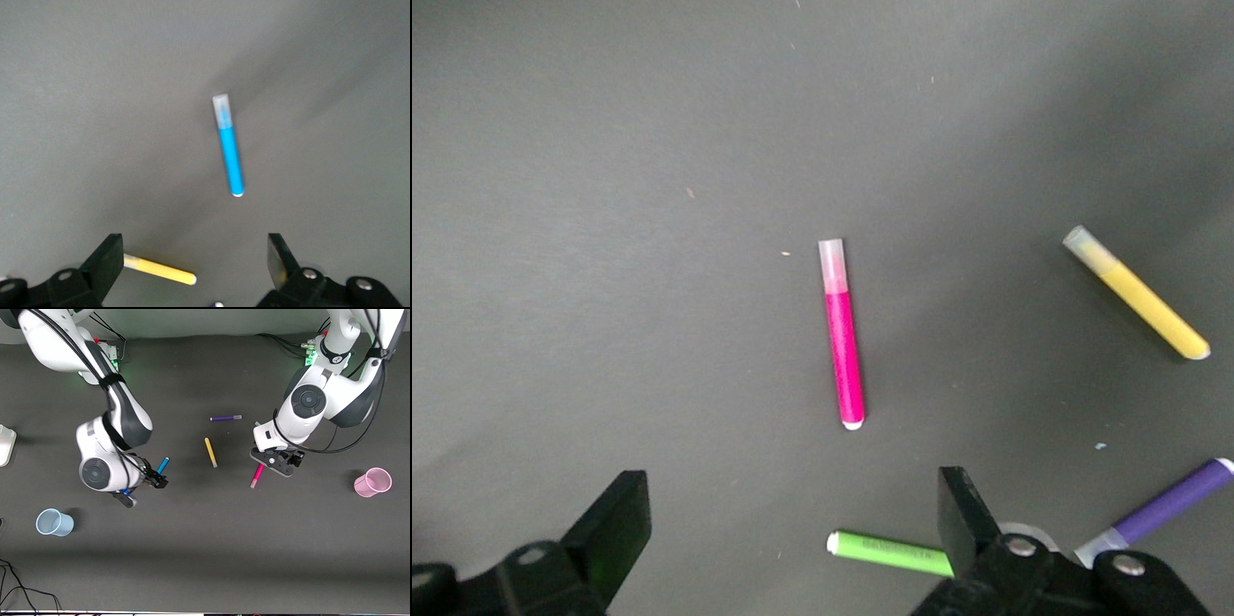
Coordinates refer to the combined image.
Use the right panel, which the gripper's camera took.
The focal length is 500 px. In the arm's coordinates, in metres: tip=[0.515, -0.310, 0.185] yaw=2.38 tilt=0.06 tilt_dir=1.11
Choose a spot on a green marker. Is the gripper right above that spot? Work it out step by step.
Green marker: at (895, 553)
Going straight down, the gripper lands at: (807, 363)
Error right in the image ≈ 0.062 m
Error up in the image ≈ -0.146 m
Image right, in the arm's axes = (cos(yaw), sin(yaw)) = (cos(2.38), sin(2.38)) = (-0.724, 0.690)
Image up, in the arm's axes = (-sin(yaw), cos(yaw)) = (-0.690, -0.724)
Move = error right * image right + error up * image up = 0.062 * (-0.724, 0.690) + (-0.146) * (-0.690, -0.724) = (0.056, 0.148) m
Goal = tip + move = (0.515, -0.310) + (0.056, 0.148) = (0.571, -0.162) m
Length of the move = sqrt(0.056^2 + 0.148^2) = 0.158 m
Lined up (within 0.02 m)? 0.158 >= 0.02, so no
